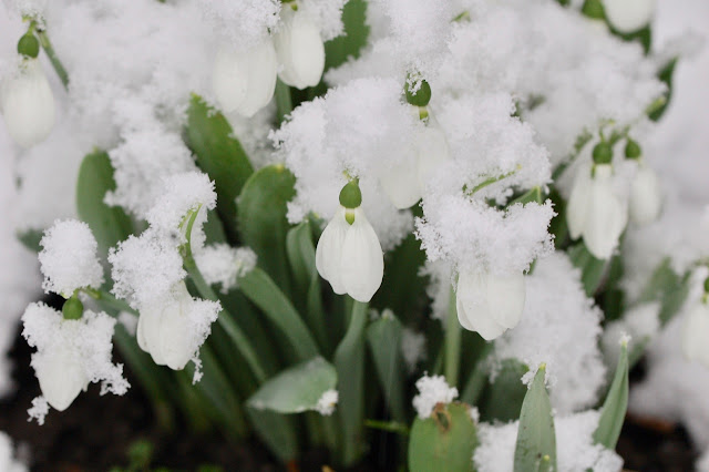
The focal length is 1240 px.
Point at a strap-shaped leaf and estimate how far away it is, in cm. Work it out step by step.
Pixel: (614, 404)
Opposite edges: (606, 447), (626, 344)
Size in pixels = sqrt((626 - 606)^2 + (447 - 344)^2) = 105 px
True size ≈ 3.6 cm
Depth = focal length * true size / size in pixels = 1240 * 3.6 / 105 = 42.5 cm
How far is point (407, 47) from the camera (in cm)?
38.0
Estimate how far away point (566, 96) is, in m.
0.508
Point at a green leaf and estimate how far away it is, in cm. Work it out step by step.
Pixel: (218, 157)
Opposite edges: (197, 95), (235, 240)
Size in pixels = sqrt((235 - 197)^2 + (240 - 95)^2) = 150 px
True size ≈ 5.6 cm
Depth = focal length * true size / size in pixels = 1240 * 5.6 / 150 = 46.3 cm
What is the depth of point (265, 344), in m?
0.511
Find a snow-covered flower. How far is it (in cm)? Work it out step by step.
Pixel: (71, 354)
Opposite edges: (28, 307), (115, 393)
Size in pixels = sqrt((115 - 28)^2 + (393 - 307)^2) = 122 px
True size ≈ 3.9 cm
Depth = focal length * true size / size in pixels = 1240 * 3.9 / 122 = 39.6 cm
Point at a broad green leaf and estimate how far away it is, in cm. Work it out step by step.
Pixel: (351, 385)
Opposite edges: (349, 465), (355, 301)
Size in pixels = sqrt((355 - 349)^2 + (465 - 301)^2) = 164 px
True size ≈ 6.5 cm
Depth = focal length * true size / size in pixels = 1240 * 6.5 / 164 = 49.1 cm
